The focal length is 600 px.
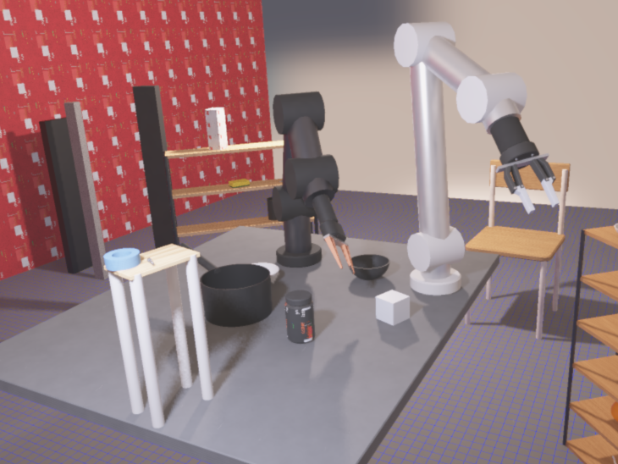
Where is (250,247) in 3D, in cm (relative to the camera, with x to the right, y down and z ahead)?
(-19.0, 5.1, 194.4)

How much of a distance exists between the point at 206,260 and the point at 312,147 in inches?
15.59

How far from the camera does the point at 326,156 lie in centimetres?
153.1

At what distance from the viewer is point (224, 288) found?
5.021 ft

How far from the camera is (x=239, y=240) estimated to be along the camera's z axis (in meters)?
2.019

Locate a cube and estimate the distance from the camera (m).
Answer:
(393, 307), 1.344 m

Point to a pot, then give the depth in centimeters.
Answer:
[234,301], 137.5 centimeters

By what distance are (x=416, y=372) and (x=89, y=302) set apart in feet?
2.945

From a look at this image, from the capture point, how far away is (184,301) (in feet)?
5.096

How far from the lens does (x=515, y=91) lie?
1246 mm

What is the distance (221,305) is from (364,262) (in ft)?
1.556

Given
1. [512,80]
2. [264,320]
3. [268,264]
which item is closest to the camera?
[512,80]

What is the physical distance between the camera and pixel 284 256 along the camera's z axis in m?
1.745

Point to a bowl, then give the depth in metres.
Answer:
(370,263), 1.682 metres

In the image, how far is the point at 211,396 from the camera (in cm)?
111.1

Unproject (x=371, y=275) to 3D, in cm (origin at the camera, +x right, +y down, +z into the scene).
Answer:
(16.4, 11.5, 159.0)

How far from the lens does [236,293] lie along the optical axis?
1.369 meters

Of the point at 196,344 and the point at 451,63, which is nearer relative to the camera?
the point at 196,344

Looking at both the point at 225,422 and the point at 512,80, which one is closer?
the point at 225,422

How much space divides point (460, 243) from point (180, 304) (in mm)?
733
